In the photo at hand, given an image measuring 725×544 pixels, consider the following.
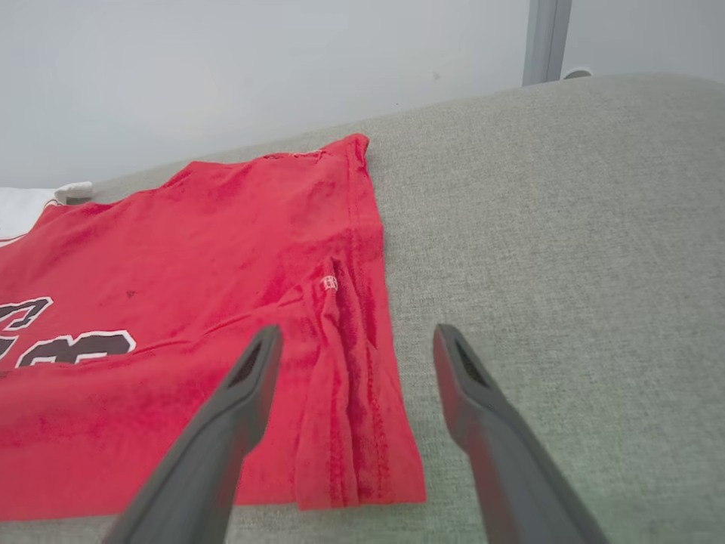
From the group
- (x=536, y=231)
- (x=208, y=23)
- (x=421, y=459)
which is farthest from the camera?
(x=208, y=23)

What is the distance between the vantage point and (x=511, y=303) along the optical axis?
183 mm

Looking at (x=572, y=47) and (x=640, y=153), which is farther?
(x=572, y=47)

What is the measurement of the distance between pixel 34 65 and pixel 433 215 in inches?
19.83

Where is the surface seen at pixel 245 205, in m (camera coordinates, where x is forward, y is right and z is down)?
(0.257, -0.082, -0.046)

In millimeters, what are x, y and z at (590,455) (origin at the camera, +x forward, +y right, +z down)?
(141, 85, 69)

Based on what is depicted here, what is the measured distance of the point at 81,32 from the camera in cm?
38.5

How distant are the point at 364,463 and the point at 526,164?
0.673 ft

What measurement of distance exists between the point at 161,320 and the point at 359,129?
8.59 inches

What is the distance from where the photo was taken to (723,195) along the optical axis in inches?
7.91

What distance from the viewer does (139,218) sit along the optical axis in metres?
0.274

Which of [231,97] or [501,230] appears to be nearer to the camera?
[501,230]

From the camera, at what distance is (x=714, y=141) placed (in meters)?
0.229

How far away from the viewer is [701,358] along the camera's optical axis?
154 mm

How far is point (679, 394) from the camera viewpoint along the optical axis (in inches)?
5.81

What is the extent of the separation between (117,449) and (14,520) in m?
0.062

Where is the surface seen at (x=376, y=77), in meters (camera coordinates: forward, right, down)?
(0.450, 0.017, -0.235)

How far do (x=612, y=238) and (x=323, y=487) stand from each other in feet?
0.601

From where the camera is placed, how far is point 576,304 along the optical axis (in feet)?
0.580

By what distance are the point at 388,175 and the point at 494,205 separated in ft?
0.251

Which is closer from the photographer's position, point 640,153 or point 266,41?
point 640,153

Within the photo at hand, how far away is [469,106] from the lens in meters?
0.310

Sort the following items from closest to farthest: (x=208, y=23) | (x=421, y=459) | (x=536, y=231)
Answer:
(x=421, y=459) → (x=536, y=231) → (x=208, y=23)
